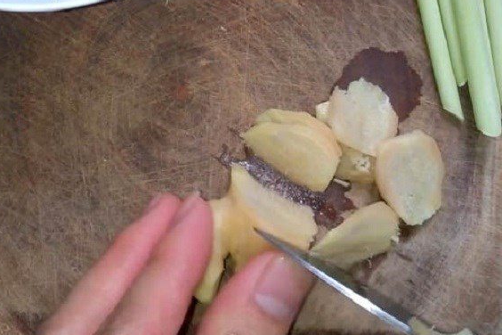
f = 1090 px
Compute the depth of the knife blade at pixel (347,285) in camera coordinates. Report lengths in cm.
Close to 31.1 centimetres.
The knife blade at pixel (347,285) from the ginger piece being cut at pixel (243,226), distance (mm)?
Straight line: 34 millimetres.
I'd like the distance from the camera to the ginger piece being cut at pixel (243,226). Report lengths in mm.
Close to 321 millimetres.
